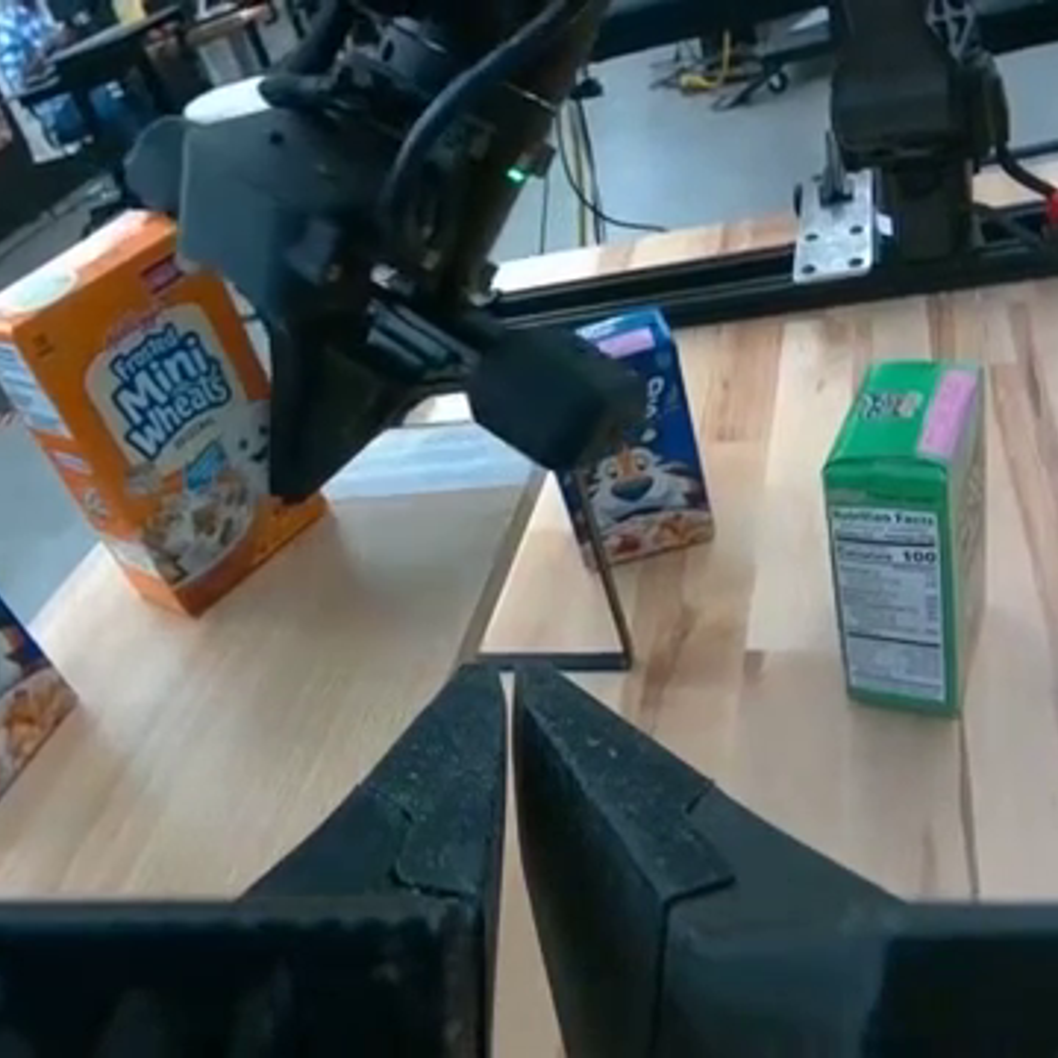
Taking depth into account, the green box at (903, 471) and the orange box at (107, 336) are 26.6 centimetres apart.
The orange box at (107, 336) is approximately 7.8 centimetres in width.
The estimate for the length of the orange box at (107, 336) is 12.5 centimetres.
